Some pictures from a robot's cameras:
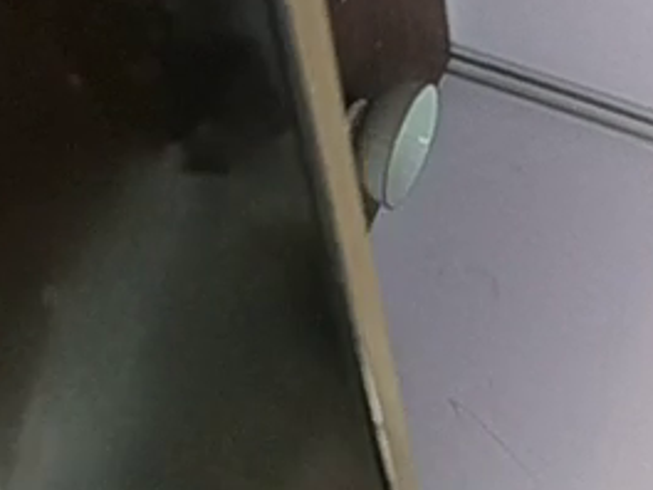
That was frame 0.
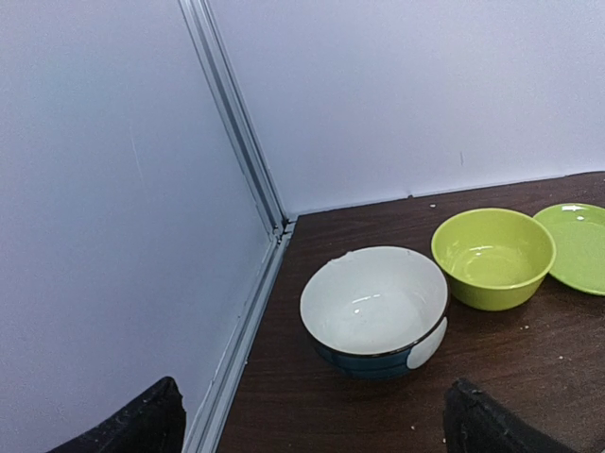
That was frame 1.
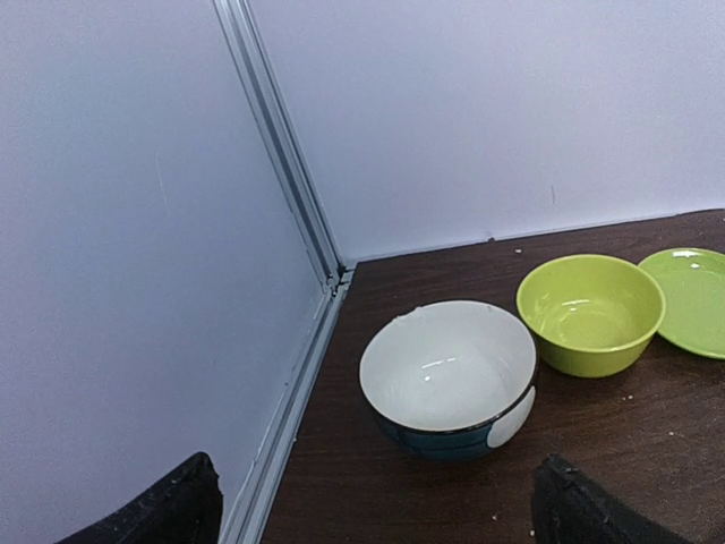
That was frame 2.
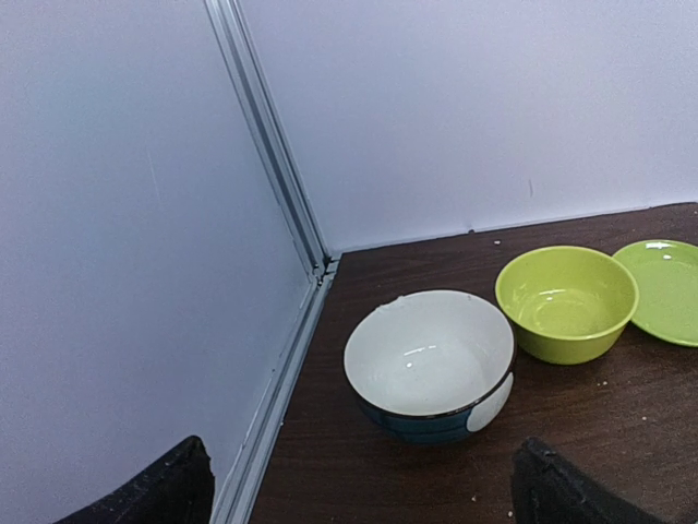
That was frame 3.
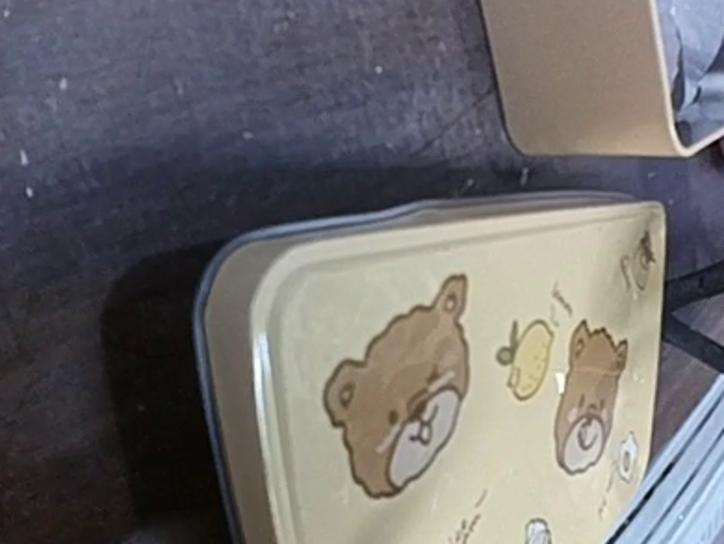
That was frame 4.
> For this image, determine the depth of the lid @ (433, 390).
0.109 m
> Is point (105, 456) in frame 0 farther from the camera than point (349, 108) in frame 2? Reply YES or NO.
NO
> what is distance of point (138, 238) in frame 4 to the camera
0.109 m
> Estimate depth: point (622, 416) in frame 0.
0.840 m
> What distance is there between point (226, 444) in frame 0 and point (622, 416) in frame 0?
0.824 m
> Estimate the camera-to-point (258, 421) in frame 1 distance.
0.226 m
